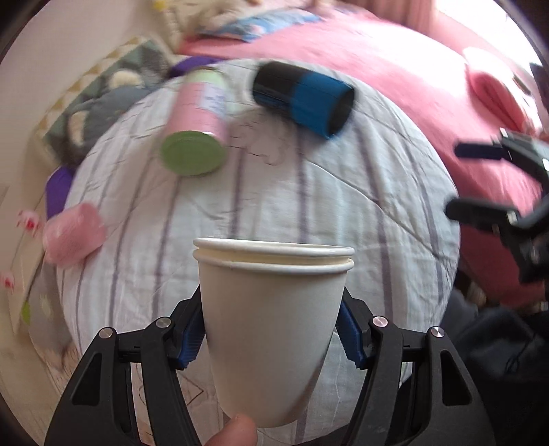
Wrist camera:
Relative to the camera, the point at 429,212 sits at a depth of 16.7 centimetres.
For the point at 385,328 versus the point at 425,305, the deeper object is the point at 425,305.
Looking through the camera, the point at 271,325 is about 6.5 centimetres away.
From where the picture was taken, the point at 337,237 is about 17.2 centimetres away.
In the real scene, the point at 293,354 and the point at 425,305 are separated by 14.8 centimetres, point to point.
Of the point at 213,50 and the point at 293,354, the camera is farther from the point at 213,50.
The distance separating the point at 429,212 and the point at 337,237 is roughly 10.5 centimetres.
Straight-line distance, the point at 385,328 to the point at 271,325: 4.6 centimetres.
